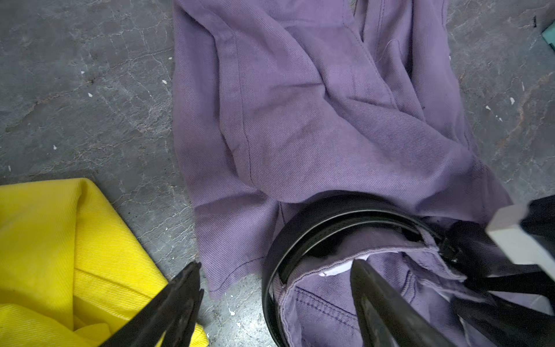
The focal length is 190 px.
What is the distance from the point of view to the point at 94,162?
0.195 meters

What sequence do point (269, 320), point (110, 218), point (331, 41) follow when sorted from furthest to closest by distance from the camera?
point (331, 41), point (110, 218), point (269, 320)

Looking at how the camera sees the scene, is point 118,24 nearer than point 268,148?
No

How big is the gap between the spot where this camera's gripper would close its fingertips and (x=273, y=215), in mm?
90

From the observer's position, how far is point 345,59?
0.664 feet

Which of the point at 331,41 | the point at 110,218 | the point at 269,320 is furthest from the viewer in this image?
the point at 331,41

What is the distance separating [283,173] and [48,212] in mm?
210

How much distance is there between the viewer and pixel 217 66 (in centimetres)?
20.9

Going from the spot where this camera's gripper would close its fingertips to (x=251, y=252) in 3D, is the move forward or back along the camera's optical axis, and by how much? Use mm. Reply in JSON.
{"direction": "forward", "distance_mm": 86}

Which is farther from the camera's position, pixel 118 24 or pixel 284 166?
pixel 118 24

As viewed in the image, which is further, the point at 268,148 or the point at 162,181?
the point at 162,181

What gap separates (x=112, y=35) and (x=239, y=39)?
0.144 metres

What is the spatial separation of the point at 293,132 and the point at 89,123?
209mm

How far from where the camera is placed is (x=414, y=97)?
20.4 centimetres

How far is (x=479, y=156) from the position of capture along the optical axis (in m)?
0.261

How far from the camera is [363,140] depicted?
17.0 centimetres

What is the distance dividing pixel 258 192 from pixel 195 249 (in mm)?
87

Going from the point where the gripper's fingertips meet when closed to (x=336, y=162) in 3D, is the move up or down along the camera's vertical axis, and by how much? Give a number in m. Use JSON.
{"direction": "up", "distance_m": 0.053}

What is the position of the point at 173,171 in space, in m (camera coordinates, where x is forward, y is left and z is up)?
(0.204, 0.109, -0.005)

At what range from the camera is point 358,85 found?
0.196 metres

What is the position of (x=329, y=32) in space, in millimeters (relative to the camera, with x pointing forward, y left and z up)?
(219, -59, 140)

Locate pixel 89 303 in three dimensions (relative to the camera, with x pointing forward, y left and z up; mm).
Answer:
(171, 166, -114)

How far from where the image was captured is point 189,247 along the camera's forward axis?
0.197 metres

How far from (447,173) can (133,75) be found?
0.323 m

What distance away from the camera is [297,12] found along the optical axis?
8.36 inches

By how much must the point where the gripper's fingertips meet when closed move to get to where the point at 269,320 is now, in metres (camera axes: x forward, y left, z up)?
(0.063, 0.006, -0.068)

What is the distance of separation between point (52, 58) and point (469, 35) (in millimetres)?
528
